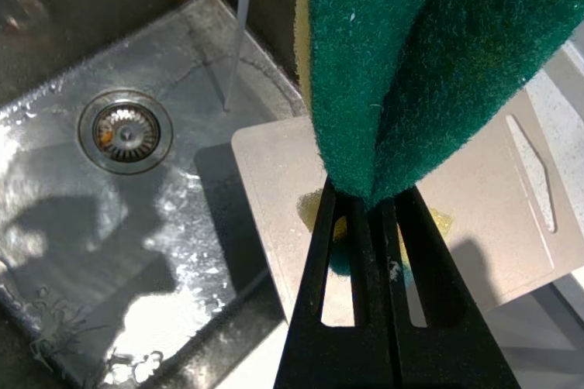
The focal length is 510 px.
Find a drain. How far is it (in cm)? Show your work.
Pixel: (125, 125)
Endpoints: (79, 132), (171, 132)
Apparent span = 171 - 79 = 92 px
Actual span: about 11.2 cm
Depth = focal length * actual span / apparent span = 510 * 11.2 / 92 = 62.1 cm
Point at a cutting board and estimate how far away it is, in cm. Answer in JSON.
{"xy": [514, 241], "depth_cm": 56.9}
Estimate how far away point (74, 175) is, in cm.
61.6
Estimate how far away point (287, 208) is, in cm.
46.3
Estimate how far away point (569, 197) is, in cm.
61.8
